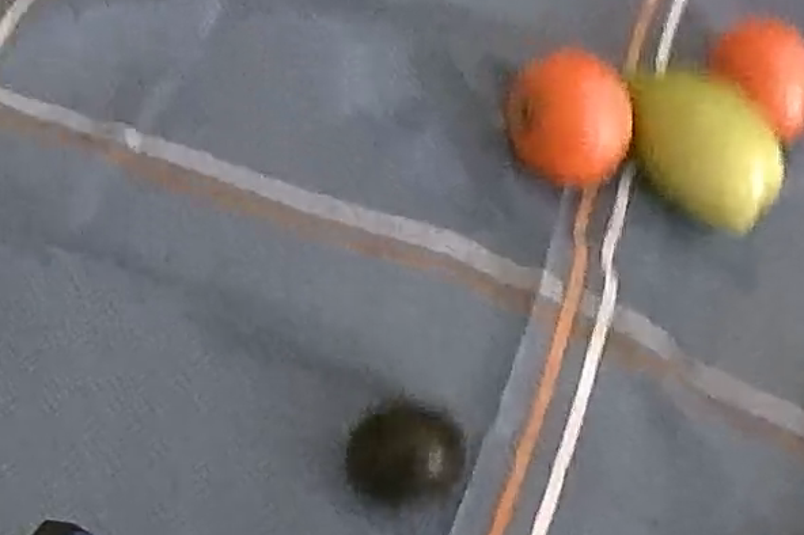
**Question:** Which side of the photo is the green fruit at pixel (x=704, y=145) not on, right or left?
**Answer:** left

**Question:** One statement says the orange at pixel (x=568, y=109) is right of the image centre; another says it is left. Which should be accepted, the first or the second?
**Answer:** the first

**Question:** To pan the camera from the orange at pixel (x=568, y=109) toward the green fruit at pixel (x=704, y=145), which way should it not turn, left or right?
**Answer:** left

